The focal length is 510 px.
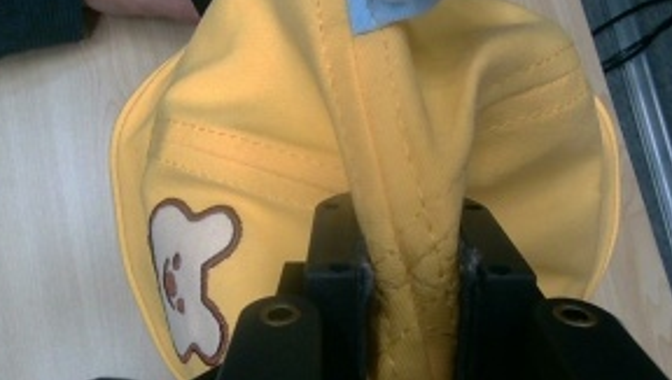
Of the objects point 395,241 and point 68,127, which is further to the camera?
point 68,127

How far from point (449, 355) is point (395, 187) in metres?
0.03

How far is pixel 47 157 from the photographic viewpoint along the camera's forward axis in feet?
1.34

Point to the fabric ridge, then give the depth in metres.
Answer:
(411, 273), 0.087 metres

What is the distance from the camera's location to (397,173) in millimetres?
87

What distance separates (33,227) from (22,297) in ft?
0.18

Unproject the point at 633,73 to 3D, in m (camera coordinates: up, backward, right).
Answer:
(0.295, -1.274, 0.753)

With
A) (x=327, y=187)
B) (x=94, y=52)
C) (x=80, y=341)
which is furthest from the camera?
(x=94, y=52)

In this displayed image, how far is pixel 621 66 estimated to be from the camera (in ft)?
4.17

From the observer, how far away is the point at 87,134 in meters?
0.42

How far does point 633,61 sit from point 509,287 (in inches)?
57.08

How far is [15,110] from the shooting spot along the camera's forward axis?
412mm

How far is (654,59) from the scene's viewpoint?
4.254ft

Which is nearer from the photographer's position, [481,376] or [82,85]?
[481,376]

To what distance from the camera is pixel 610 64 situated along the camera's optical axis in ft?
4.16

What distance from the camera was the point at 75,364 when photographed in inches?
15.00

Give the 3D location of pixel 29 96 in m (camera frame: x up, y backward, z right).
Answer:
(0.075, -0.416, -0.247)

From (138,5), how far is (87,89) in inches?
3.21
